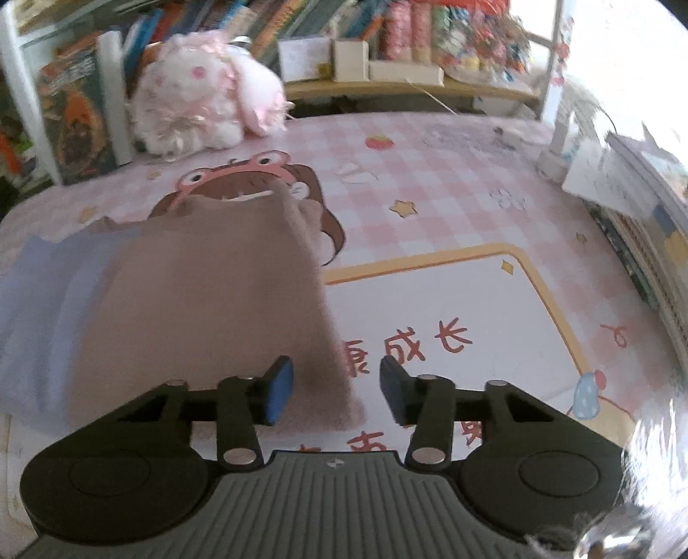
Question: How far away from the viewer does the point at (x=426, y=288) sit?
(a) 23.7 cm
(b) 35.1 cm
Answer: (a) 23.7 cm

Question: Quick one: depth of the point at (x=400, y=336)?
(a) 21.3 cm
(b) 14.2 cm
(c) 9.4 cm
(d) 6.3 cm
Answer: (a) 21.3 cm

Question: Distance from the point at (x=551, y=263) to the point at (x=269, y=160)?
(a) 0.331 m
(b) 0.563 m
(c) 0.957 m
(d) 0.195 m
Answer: (a) 0.331 m

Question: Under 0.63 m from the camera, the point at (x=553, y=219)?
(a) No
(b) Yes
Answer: (b) Yes

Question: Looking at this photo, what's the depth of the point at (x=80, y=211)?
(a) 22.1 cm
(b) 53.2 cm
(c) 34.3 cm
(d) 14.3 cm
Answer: (c) 34.3 cm

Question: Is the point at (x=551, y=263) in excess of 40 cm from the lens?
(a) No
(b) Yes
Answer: (a) No

